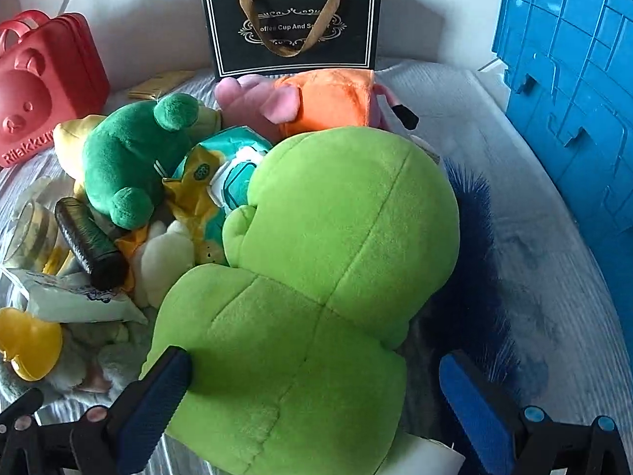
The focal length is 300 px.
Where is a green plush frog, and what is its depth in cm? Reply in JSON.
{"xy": [341, 242], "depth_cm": 12.1}
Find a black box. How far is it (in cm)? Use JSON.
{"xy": [281, 14], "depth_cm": 34.8}
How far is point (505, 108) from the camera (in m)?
0.41
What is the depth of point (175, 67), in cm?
49.3
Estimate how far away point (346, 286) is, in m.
0.12
